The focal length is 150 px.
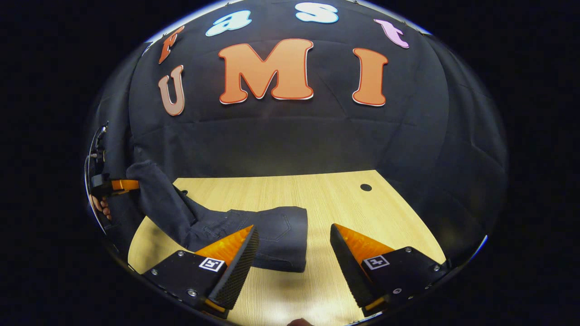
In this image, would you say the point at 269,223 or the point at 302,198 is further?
the point at 302,198

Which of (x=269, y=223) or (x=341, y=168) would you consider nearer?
(x=269, y=223)

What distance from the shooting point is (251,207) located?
53.2cm

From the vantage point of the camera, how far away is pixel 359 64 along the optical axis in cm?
39.2

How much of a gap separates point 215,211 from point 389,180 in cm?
94.9

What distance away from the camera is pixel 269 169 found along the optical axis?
27.68 inches

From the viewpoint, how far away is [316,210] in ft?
1.64

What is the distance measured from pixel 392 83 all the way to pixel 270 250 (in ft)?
2.83

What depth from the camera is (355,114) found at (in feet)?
1.77

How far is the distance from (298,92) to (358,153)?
0.43 metres

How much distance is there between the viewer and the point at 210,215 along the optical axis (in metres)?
0.45

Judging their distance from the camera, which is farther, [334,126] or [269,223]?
[334,126]

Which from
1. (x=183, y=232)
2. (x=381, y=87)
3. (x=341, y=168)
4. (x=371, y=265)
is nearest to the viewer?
(x=371, y=265)

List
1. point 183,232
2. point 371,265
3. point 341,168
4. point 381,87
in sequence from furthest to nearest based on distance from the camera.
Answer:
point 341,168, point 381,87, point 183,232, point 371,265

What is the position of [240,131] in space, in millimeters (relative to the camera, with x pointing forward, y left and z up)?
(579, 215, 173)

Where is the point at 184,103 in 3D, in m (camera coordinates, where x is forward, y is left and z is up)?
(0.477, 0.496, 0.337)

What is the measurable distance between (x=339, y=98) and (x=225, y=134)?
512 mm

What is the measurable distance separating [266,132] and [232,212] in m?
0.39

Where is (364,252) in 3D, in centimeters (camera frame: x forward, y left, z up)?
(8.3, -5.7, -7.6)

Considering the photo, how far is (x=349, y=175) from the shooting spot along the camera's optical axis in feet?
2.27

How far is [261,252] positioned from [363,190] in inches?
19.92

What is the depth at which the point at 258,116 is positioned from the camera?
0.54 m

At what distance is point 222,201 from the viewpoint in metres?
0.56
